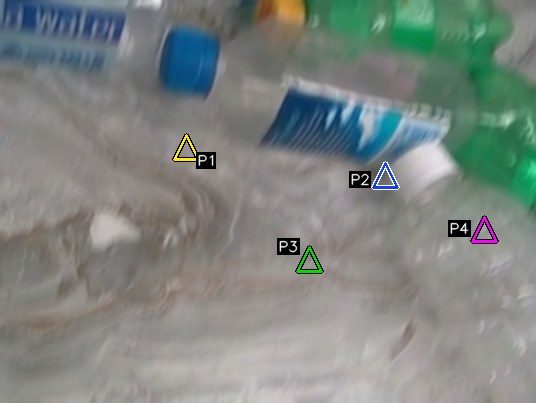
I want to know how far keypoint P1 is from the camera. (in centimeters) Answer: ~32.1cm.
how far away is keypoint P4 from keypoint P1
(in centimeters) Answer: ~14.6cm.
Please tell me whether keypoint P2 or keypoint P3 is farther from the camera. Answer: Keypoint P2.
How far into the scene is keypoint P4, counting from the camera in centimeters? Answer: ~29.2cm.
